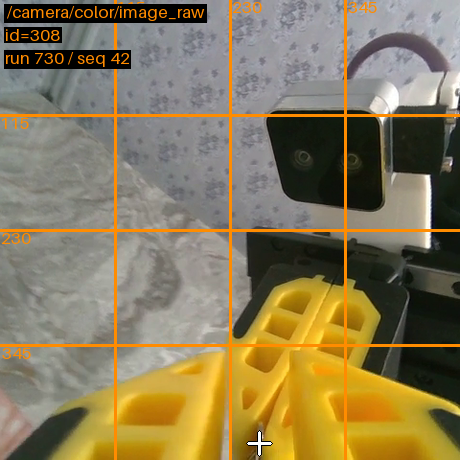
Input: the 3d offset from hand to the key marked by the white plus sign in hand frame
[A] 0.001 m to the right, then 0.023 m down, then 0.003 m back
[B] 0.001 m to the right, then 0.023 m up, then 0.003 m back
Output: A
